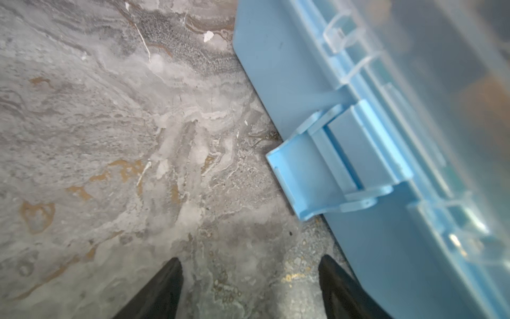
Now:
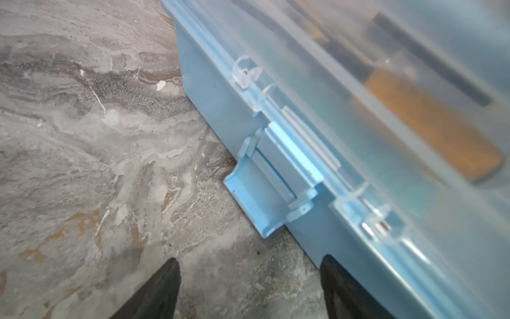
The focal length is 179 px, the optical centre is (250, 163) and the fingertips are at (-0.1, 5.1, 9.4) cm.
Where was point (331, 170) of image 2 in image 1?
[424, 169]
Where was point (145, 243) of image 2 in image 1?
[184, 202]
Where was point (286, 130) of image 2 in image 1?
[377, 112]
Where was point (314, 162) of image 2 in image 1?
[404, 155]
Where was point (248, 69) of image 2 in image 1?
[344, 30]
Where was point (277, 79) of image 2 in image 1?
[383, 48]
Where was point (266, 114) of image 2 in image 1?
[353, 89]
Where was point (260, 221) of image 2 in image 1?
[298, 203]
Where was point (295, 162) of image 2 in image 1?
[382, 151]
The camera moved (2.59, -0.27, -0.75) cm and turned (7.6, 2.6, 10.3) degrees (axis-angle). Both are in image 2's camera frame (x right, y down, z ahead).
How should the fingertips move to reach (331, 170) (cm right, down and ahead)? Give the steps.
Match in image 1: (424, 169)
Lens distortion: small
With the camera's turn undone = (424, 169) rotated by (-7.6, -2.6, -10.3) degrees = (410, 163)
Parallax in x = 410 - 331 = 79 px
Pixels from centre = 410 - 250 = 160 px
Depth = (focal length × move right - pixels from centre × move ahead) / parallax = (179 × 2.59 - 160 × (-0.75)) / 79 = (463.61 - (-120)) / 79 = 583.61 / 79 = 7.4 cm
Right of the camera = (x - centre x) × depth / focal length = (331 - 250) × 7.4 / 179 = 3.3 cm
Down from the camera = (y - centre y) × depth / focal length = (170 - 163) × 7.4 / 179 = 0.3 cm
From the fingertips = (right, down, depth) - fingertips = (3.3, 0.3, 7.4) - (-0.1, 5.1, 9.4) = (3.4, -4.8, -2.0) cm
Between the fingers? no
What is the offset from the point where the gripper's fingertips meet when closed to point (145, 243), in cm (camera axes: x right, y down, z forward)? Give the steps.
Match in image 1: (184, 202)
Lens distortion: small
With the camera's turn undone = (184, 202) rotated by (-7.6, -2.6, -10.3) degrees = (182, 241)
Parallax in x = 182 - 145 = 37 px
Pixels from centre = 182 - 250 = -68 px
Depth = (focal length × move right - pixels from centre × move ahead) / parallax = (179 × 2.59 - (-68) × (-0.75)) / 37 = (463.61 - 51) / 37 = 412.61 / 37 = 11.2 cm
Right of the camera ≈ -6.6 cm
Down from the camera ≈ 4.6 cm
From the fingertips = (right, down, depth) - fingertips = (-6.6, 4.6, 11.2) - (-0.1, 5.1, 9.4) = (-6.5, -0.5, 1.8) cm
Between the fingers? no
